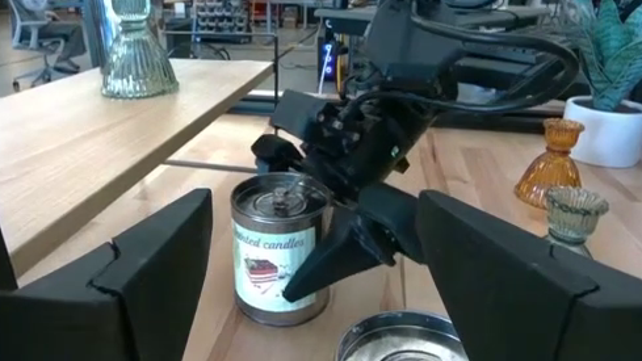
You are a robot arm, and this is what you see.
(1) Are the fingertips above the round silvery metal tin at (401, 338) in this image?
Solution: yes
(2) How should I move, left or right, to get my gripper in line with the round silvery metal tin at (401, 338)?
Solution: right
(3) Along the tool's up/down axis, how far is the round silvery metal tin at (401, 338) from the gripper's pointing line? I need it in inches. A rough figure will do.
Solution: 5 in down
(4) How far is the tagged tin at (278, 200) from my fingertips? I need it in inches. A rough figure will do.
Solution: 8 in
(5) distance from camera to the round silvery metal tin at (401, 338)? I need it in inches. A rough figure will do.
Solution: 9 in
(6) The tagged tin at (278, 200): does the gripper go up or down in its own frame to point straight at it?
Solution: down
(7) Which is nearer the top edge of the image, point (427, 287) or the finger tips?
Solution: the finger tips
